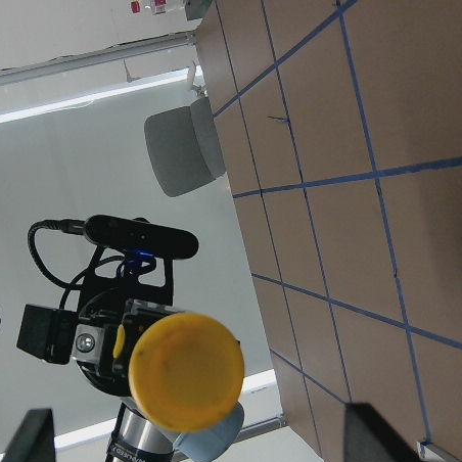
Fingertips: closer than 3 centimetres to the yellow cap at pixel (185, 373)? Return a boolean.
true
